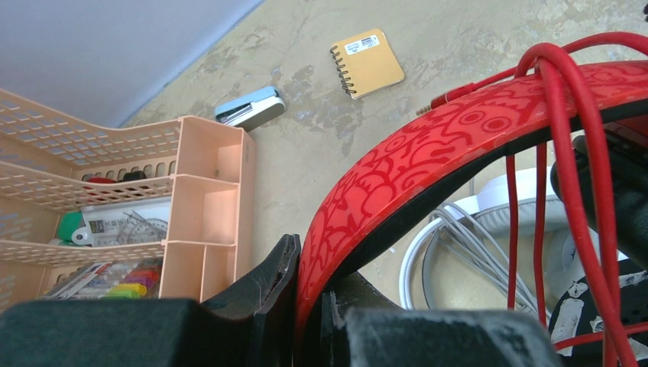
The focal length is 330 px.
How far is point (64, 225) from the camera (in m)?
0.483
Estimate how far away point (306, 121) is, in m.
0.483
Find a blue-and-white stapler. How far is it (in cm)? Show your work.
Location: (246, 112)
Edges: (244, 96), (256, 127)
Size in pixels = √((256 − 244)² + (127 − 96)²) = 33 px
True size ≈ 4.9 cm
Depth = focal length × true size ÷ size in pixels = 330 × 4.9 ÷ 33 = 49.0 cm
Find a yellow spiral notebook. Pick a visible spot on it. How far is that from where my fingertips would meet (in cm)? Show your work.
Where the fingertips would meet: at (311, 242), depth ≈ 14.8 cm
Yellow spiral notebook: at (370, 70), depth ≈ 47.8 cm
Forward = object depth − fingertip depth = 47.8 − 14.8 = 33.0 cm
Right of the fingertips ≈ 6.8 cm
Down from the fingertips ≈ -19.4 cm
Distance = √(forward² + right² + down²) = √(33.0² + 6.8² + (-19.4)²) = 38.9 cm
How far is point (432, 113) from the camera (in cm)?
8.7
